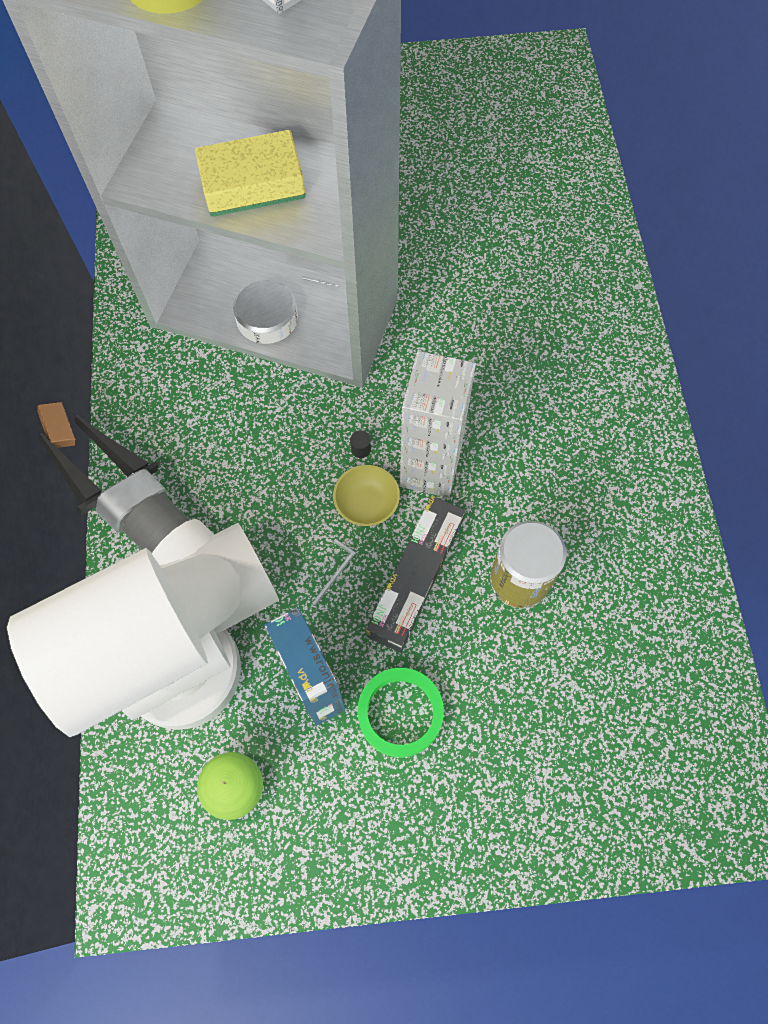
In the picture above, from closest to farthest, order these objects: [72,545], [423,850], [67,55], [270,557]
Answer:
[67,55] < [423,850] < [270,557] < [72,545]

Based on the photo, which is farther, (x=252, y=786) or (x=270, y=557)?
(x=270, y=557)

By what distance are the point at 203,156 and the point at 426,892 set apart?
2.734 feet

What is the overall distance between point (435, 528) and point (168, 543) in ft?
1.034

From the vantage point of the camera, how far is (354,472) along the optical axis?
1.093m

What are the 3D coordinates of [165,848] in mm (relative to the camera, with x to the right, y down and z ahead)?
(-241, 370, 946)

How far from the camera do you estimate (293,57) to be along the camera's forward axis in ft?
2.293

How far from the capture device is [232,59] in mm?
919

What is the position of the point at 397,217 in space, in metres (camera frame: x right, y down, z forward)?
(0.017, -0.361, 1.054)

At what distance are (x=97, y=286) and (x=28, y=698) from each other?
2.058 ft

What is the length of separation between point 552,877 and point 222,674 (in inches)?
16.79

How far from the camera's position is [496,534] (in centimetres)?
108.1

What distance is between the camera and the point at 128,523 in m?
0.994

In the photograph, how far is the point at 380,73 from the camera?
798mm

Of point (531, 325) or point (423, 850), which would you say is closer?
point (423, 850)

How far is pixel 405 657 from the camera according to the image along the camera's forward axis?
3.357 ft

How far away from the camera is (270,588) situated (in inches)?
38.23
